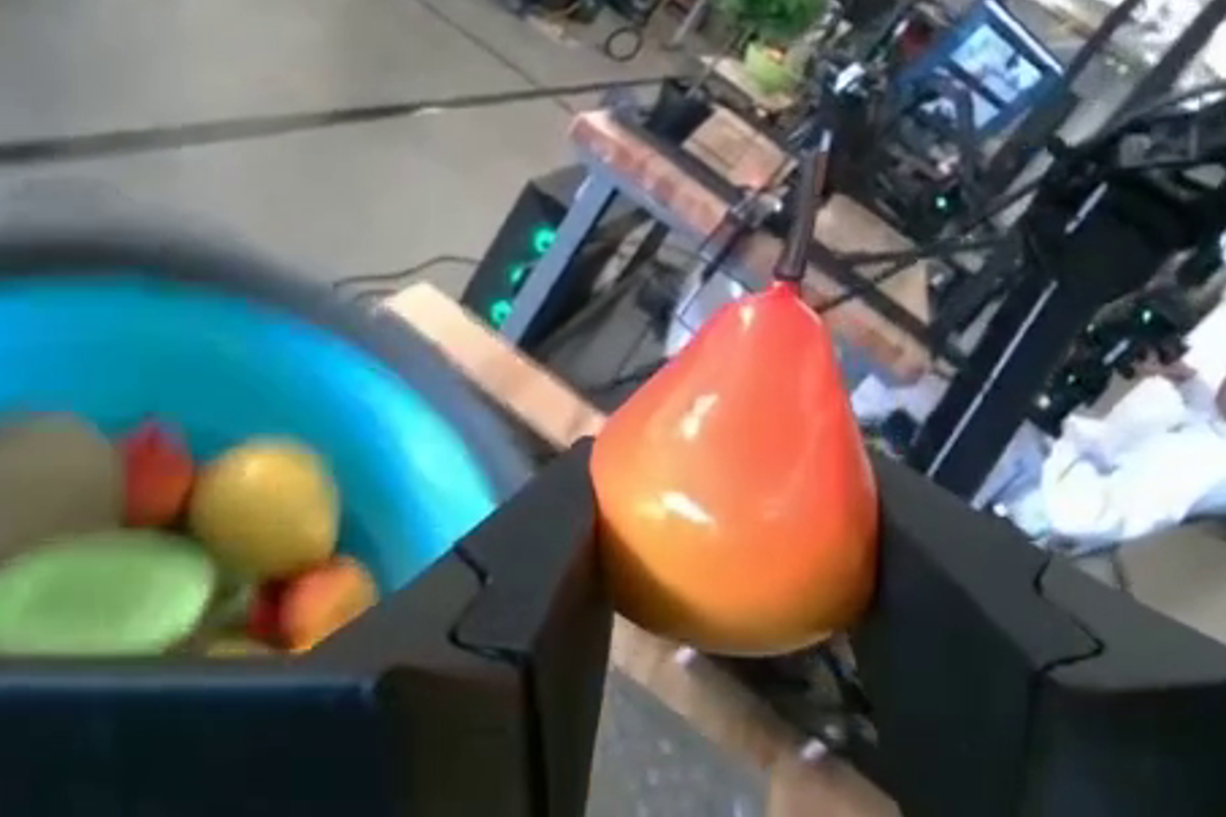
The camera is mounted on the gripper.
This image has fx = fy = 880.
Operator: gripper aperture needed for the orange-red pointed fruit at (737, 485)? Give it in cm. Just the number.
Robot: 2.6
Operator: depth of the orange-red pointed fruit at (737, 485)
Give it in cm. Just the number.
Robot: 7.9
